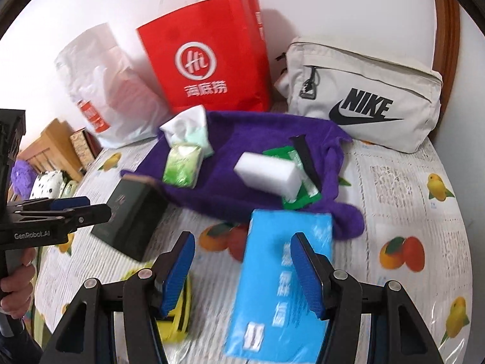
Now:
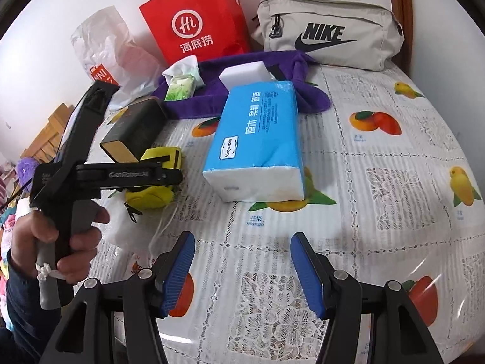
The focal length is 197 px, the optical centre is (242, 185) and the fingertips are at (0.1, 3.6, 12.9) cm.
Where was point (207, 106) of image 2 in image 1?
[218, 211]
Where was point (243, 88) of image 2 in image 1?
[269, 221]
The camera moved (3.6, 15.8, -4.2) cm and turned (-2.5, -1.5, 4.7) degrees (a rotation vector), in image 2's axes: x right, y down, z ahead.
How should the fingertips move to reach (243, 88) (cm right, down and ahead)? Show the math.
In image 1: (269, 221)
Lens distortion: too large to triangulate
Depth ~ 24.1 cm
Right of the camera ~ 0.1 cm
Down from the camera ~ -13.0 cm
From the fingertips = (right, down, depth) - fingertips = (0.1, -13.0, 24.1) - (0.1, 3.6, 12.9) = (0.0, -16.6, 11.2) cm
Is that point where the fingertips would close? no
